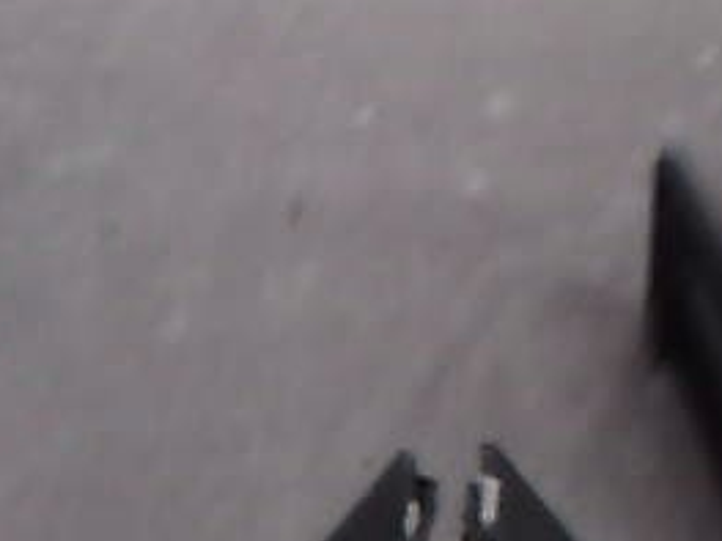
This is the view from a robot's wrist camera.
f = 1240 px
**I need the actual distance from the point at (x=256, y=278) to the point at (x=465, y=61), not the on-screen one. In m, please. No need to be exact. Just the number.**
0.20

**What's the z-distance of the point at (x=580, y=17) from the camera? In m, please. No need to be exact. Just the number.**
0.66

**Distance of the point at (x=168, y=407) from the lens? In m, please. No need to be exact. Just the number.**
0.42

**Between the point at (x=270, y=270) and the point at (x=569, y=481), how far is it? In m, please. No need to be exact. Just the number.**
0.16

**The point at (x=256, y=278) and the point at (x=569, y=481): which is further from the camera?**
point at (x=256, y=278)

**Measure how far the point at (x=108, y=6) and the point at (x=580, y=17) are from each other. In m, please. No need to be exact. Just the number.**
0.27

**does the camera sit more than 1m from the point at (x=465, y=61)**
nope

